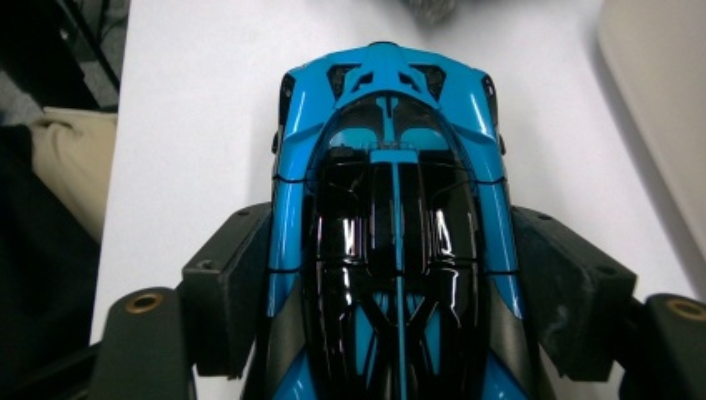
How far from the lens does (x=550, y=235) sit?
73 mm

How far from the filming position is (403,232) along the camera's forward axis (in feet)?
0.249

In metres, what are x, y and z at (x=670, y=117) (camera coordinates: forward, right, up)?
(0.137, 0.121, 0.031)

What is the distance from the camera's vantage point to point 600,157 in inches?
5.13

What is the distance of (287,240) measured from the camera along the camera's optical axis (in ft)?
0.266

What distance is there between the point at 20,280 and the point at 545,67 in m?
0.260

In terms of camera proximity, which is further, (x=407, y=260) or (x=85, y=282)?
(x=85, y=282)

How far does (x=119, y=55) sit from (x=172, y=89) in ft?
3.734

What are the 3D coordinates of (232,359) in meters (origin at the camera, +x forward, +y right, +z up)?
(0.066, -0.022, -0.029)

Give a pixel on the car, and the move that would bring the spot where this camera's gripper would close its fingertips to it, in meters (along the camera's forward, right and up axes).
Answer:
(392, 217), offset (-0.036, 0.000, 0.003)

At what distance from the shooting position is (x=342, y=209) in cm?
7.9

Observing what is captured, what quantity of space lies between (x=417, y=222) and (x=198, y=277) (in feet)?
0.143

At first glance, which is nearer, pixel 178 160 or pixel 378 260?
pixel 378 260

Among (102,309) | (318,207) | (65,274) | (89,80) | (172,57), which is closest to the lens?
(318,207)

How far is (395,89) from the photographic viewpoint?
0.092 meters

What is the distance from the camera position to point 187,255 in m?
0.117

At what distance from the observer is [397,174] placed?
81mm

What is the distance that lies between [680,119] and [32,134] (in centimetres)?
38.4
